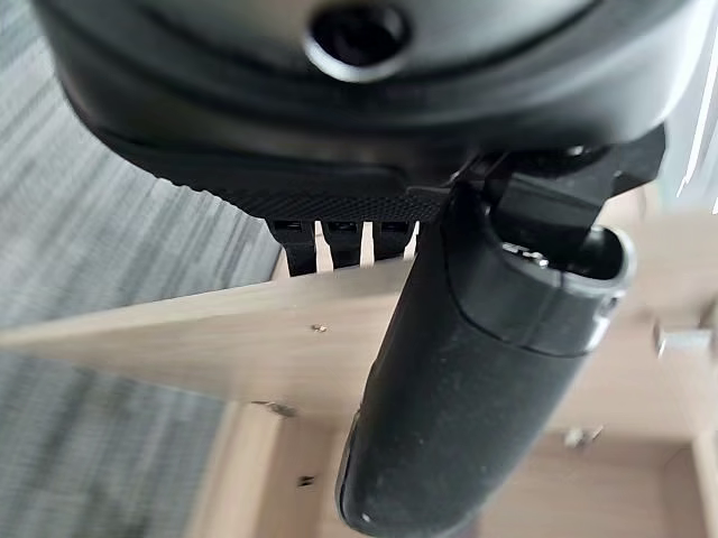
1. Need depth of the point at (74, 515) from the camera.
0.540 m
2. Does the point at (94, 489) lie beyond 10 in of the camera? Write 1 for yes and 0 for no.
1
